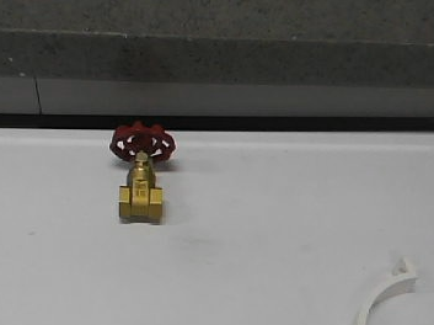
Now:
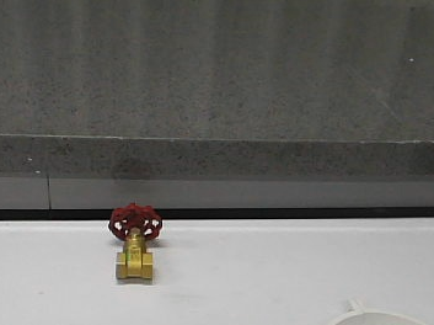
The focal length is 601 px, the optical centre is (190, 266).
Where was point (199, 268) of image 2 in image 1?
[217, 202]
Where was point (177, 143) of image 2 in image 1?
[196, 42]
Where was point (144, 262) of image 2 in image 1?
[151, 200]
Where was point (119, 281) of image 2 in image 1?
[123, 220]
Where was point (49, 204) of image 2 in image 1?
[39, 109]
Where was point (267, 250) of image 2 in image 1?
[298, 177]
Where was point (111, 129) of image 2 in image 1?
[112, 20]
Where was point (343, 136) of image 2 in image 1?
[406, 34]
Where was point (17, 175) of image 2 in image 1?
out of view
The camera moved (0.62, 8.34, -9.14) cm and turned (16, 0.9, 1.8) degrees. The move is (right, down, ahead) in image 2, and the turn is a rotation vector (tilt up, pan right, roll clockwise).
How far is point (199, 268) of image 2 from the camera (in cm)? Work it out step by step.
Match in image 1: (217, 202)
Lens distortion: small
Corrected for the turn = (217, 202) rotated by (-16, -0.9, -1.8) degrees = (208, 370)
Disparity in y = 370 - 268 = 102 px
Pixels from centre = 370 - 266 = 104 px
Depth = (focal length * move down - pixels from centre * move ahead) / disparity = (601 * 8.34 - 104 * (-9.14)) / 102 = (5012.34 - (-950.56)) / 102 = 5962.9 / 102 = 58.5 cm
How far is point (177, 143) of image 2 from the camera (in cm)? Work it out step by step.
Match in image 1: (196, 42)
Lens distortion: small
Corrected for the turn = (196, 42) rotated by (-16, -0.9, -1.8) degrees = (182, 219)
Disparity in y = 219 - 143 = 76 px
Pixels from centre = 219 - 266 = -47 px
Depth = (focal length * move down - pixels from centre * move ahead) / disparity = (601 * 8.34 - (-47) * (-9.14)) / 76 = (5012.34 - 429.58) / 76 = 4582.76 / 76 = 60.3 cm
